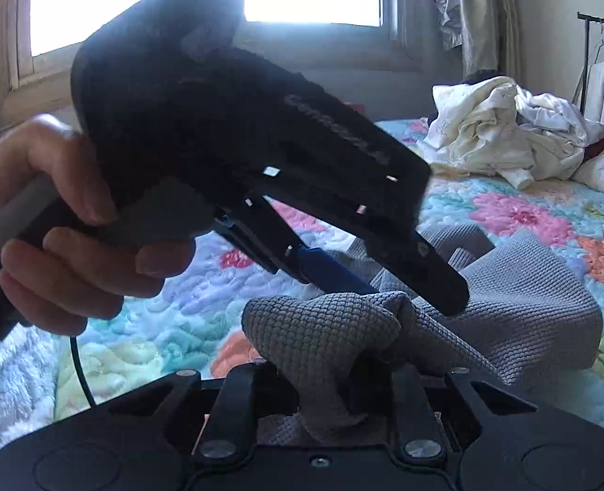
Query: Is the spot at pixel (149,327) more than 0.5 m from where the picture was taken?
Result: Nope
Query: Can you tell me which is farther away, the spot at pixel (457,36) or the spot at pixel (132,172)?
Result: The spot at pixel (457,36)
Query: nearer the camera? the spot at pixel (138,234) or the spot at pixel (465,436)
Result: The spot at pixel (465,436)
